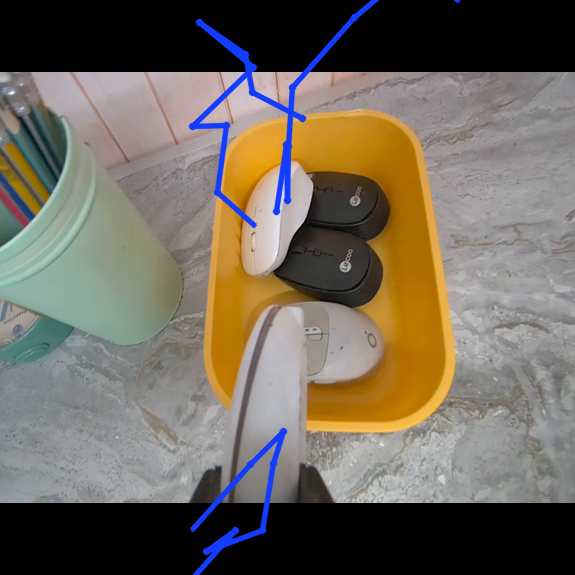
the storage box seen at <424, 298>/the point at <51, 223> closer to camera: the point at <51, 223>
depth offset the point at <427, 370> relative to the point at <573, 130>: -0.12 m
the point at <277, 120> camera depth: 0.26 m
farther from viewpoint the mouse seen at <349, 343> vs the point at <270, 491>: the mouse seen at <349, 343>
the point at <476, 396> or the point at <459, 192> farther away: the point at <459, 192>
